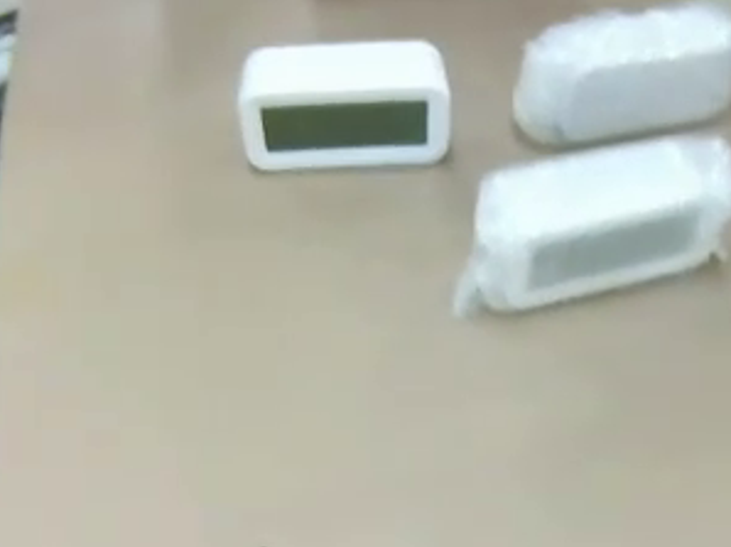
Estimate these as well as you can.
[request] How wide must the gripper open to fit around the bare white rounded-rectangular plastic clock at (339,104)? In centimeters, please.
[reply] 8cm
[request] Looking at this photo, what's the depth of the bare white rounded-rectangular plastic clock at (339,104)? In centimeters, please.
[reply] 55cm
